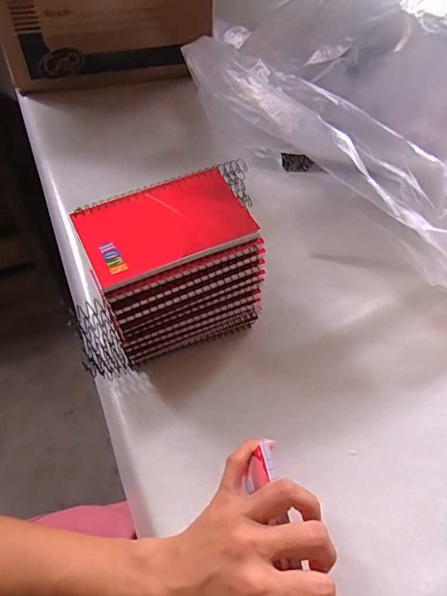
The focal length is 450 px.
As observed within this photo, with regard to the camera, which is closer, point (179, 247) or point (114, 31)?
point (179, 247)

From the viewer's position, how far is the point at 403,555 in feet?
1.130

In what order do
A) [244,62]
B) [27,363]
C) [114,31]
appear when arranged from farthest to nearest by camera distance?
[27,363]
[114,31]
[244,62]

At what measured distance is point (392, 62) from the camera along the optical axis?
448mm

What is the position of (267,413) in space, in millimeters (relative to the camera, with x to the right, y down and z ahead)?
(40, 104, 401)

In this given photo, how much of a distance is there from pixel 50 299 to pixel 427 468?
1.146m

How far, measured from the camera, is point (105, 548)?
300 millimetres

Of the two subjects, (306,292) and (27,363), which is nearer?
(306,292)

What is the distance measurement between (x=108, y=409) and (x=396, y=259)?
0.338m

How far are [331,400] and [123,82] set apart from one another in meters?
0.525

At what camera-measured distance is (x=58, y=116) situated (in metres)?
0.620

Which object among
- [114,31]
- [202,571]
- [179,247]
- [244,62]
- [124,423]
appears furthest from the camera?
[114,31]

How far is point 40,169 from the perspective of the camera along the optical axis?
553 mm

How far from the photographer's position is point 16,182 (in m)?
1.187

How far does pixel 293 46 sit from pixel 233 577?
0.485 metres

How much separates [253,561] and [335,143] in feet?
1.085

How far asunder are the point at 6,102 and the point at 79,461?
89.8 cm

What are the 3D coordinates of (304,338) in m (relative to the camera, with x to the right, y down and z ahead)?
(0.081, 0.041, 0.447)

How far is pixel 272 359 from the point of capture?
0.431 meters

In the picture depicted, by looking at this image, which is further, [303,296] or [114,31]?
[114,31]

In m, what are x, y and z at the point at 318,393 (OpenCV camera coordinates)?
(0.088, 0.088, 0.415)

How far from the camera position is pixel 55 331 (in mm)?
1285

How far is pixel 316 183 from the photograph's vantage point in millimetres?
476
